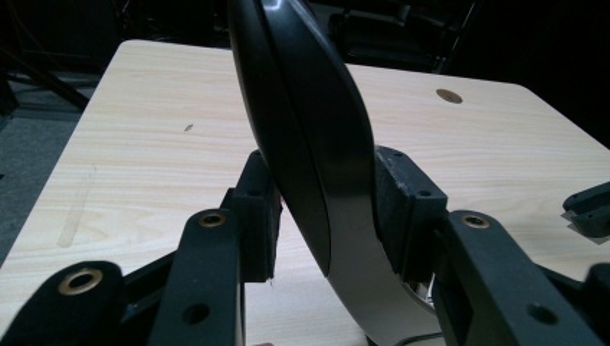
Looking through the camera, the stapler near 317,144 is about 7.2cm away.
Seen from the camera, of pixel 340,19 and pixel 192,160 the further one is pixel 340,19.
Judging by eye, pixel 402,287 is 10.4cm from the camera.
From the lens, pixel 399,313 is about 12.3cm away.
When pixel 19,38 and pixel 251,72 are compared by camera distance, the farther is pixel 19,38.
Seen from the camera, pixel 498,241 lies at a depth of 6.8cm.
The real-world distance between pixel 498,241 and the stapler near 317,144 is approximately 4.5cm.
